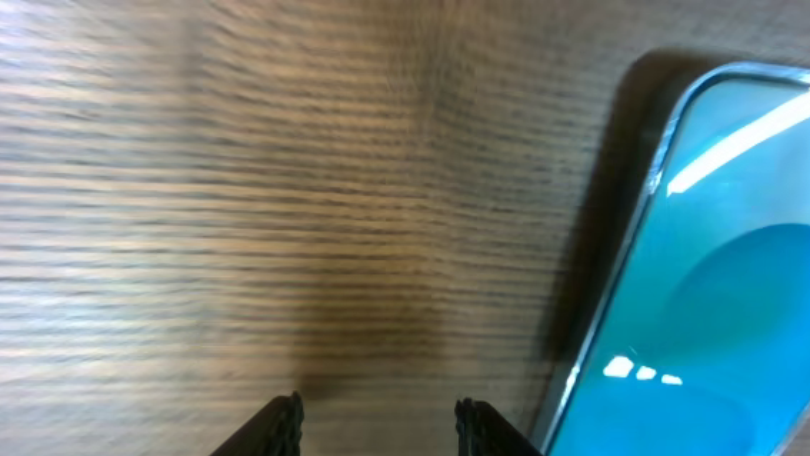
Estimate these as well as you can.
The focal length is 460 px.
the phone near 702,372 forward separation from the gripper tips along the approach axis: 1.3 cm.
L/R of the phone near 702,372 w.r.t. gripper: Right.
